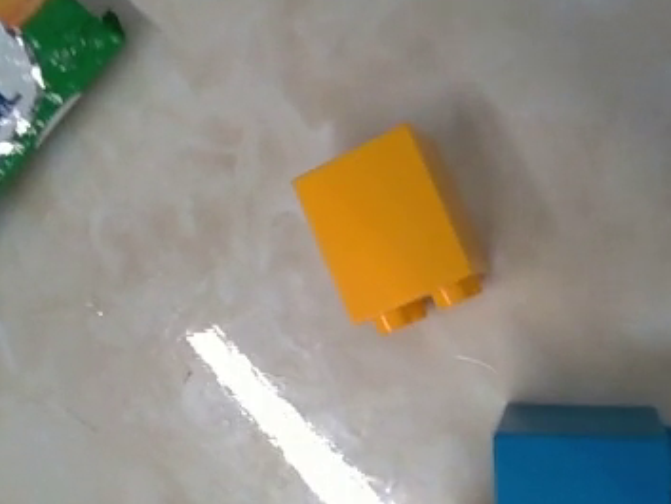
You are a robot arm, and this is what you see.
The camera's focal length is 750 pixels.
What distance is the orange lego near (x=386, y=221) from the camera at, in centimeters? 17.4 centimeters
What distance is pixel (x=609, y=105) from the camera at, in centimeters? 18.7 centimeters
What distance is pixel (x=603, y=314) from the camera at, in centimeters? 18.9 centimeters
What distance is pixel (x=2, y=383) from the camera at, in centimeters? 24.9 centimeters
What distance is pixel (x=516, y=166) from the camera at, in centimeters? 19.5 centimeters
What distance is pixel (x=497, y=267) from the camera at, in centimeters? 19.7 centimeters
